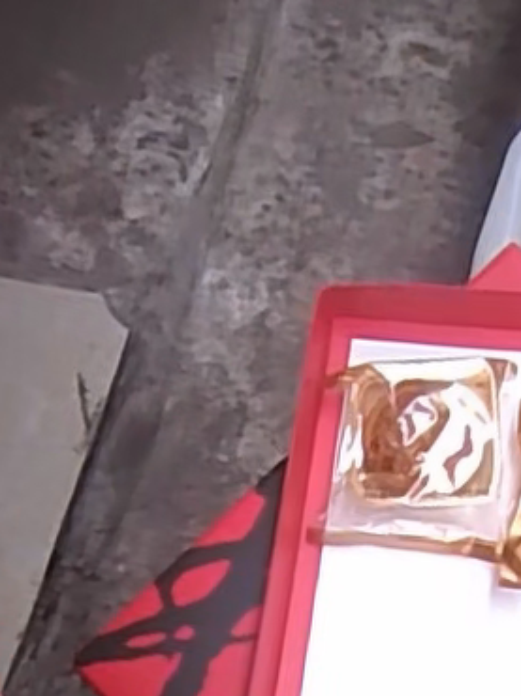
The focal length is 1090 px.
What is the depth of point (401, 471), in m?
0.56
